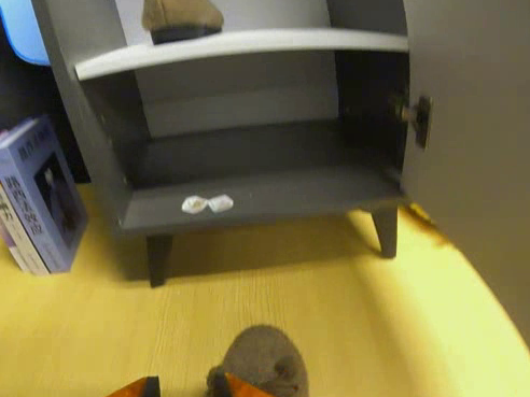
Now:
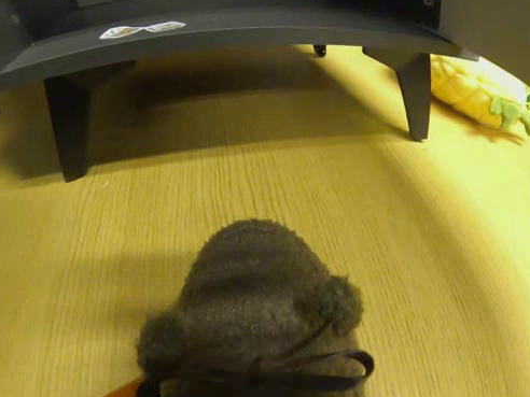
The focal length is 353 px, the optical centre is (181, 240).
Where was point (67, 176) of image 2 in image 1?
[152, 284]
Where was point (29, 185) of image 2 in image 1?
[125, 287]
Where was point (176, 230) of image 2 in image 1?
[219, 328]
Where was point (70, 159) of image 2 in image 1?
[155, 272]
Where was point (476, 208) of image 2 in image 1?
[421, 309]
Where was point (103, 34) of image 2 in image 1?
[184, 204]
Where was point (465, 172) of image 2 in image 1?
[420, 281]
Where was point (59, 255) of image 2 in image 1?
[150, 337]
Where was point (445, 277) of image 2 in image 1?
[381, 357]
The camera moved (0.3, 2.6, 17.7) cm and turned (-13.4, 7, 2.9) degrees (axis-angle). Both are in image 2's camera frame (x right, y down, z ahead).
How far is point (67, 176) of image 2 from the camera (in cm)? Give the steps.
Same point in image 1: (152, 284)
Lens distortion: too large to triangulate
Estimated depth: about 29.5 cm
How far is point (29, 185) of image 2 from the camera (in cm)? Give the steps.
Same point in image 1: (125, 287)
Lens distortion: too large to triangulate
Estimated depth: about 30.6 cm
